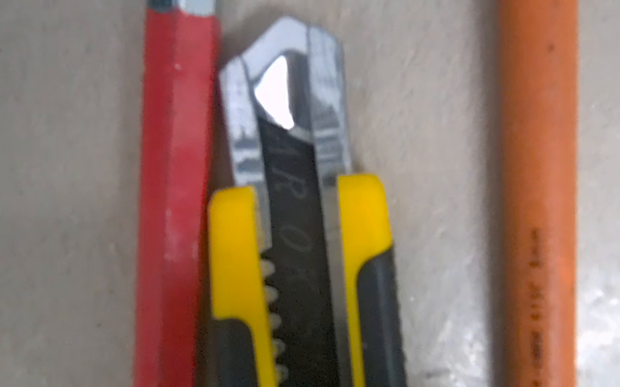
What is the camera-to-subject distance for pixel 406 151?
84 mm

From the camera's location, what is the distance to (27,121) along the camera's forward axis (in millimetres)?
85

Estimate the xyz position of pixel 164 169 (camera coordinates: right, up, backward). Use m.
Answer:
(-0.022, 0.003, -0.077)

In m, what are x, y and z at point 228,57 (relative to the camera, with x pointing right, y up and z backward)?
(-0.013, 0.021, -0.084)

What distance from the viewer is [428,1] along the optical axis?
82 millimetres

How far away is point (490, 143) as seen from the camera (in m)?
0.083

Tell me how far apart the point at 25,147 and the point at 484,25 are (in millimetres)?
79

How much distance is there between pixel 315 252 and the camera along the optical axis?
7.8 cm

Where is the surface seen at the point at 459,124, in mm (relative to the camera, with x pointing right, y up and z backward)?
(26, 11, -83)

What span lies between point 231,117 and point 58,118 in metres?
0.030

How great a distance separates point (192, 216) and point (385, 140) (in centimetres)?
3.4

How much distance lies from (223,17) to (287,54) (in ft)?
0.042

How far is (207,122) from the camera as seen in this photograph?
0.077 m

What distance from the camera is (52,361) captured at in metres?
0.090

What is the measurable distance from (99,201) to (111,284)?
0.014m

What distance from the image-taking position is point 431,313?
0.284 ft

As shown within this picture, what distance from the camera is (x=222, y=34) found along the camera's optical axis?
83mm

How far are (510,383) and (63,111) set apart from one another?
8.8 centimetres
